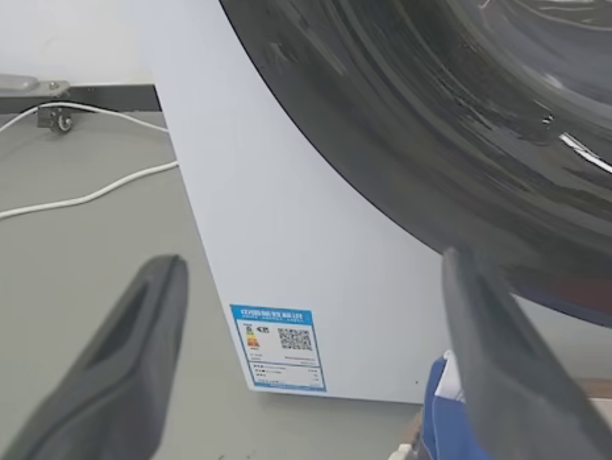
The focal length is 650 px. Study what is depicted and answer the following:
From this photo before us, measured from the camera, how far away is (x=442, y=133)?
34.8 cm

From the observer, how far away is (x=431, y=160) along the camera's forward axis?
357 mm

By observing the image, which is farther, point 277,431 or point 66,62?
point 66,62

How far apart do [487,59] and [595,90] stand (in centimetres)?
7.1

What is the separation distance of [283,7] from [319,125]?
0.069m

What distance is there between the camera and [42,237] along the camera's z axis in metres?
0.898

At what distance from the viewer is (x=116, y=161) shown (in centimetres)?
103.3

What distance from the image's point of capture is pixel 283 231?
463mm

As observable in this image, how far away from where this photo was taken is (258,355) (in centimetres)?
56.5

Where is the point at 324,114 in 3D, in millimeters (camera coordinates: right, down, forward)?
(10, -63, 355)

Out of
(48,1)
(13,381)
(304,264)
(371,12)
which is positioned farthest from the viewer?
(48,1)

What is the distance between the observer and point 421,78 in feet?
1.103

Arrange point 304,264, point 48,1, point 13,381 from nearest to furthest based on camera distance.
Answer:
point 304,264
point 13,381
point 48,1

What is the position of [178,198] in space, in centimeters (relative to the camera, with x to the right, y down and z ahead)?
(-17.9, -4.3, 91.8)

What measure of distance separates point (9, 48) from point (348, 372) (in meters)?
0.894

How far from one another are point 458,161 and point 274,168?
5.05 inches

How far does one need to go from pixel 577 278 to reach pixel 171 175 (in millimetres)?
713

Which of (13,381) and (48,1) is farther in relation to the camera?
(48,1)

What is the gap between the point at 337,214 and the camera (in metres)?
0.442

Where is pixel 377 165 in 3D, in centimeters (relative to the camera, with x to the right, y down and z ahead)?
(4.0, -3.6, 36.7)

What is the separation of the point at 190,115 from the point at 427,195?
0.520 feet

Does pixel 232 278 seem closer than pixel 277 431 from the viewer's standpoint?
Yes

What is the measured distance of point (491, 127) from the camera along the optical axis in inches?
13.62
